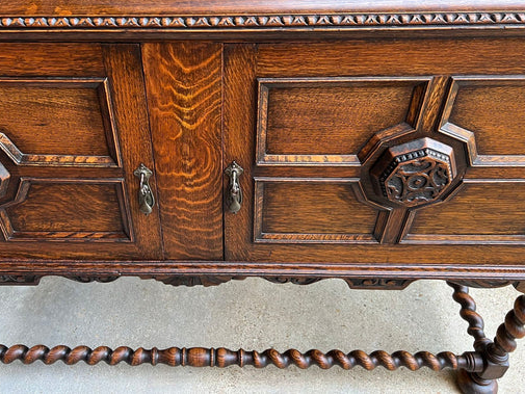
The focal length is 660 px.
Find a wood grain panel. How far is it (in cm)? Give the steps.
Position in the image: (186, 145)
Edges: (180, 43), (194, 257)
Span in the image = sqrt((194 - 180)^2 + (257 - 43)^2) = 214 px
Actual span: about 36.5 cm
Distance = focal length * actual span / span in the image = 660 * 36.5 / 214 = 112.6 cm
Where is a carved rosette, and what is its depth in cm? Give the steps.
Position in the image: (415, 173)
Edges: (377, 184), (454, 159)
Span in the image = sqrt((454 - 377)^2 + (184 - 159)^2) = 81 px
Actual span: about 13.5 cm
Distance = focal length * actual span / span in the image = 660 * 13.5 / 81 = 110.0 cm
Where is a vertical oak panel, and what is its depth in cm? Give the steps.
Position in the image: (240, 142)
Edges: (240, 45), (240, 259)
Span in the image = 259 - 45 = 214 px
Actual span: about 35.6 cm
Distance = focal length * actual span / span in the image = 660 * 35.6 / 214 = 109.8 cm
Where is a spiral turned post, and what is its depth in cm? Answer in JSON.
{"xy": [200, 357], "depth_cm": 151.5}
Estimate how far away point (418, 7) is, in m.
0.960
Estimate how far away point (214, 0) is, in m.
0.980
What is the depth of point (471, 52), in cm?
100.2
